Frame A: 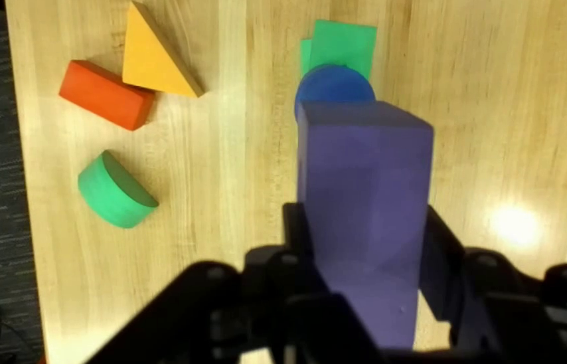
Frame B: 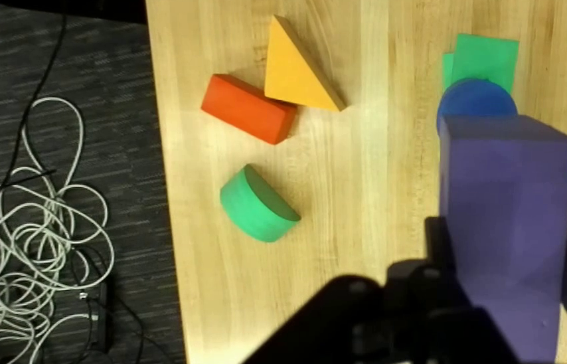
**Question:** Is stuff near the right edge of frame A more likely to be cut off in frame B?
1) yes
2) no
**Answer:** 1)

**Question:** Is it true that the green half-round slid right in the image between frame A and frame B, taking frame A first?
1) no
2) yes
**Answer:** 2)

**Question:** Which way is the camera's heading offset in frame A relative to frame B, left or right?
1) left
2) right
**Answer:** 2)

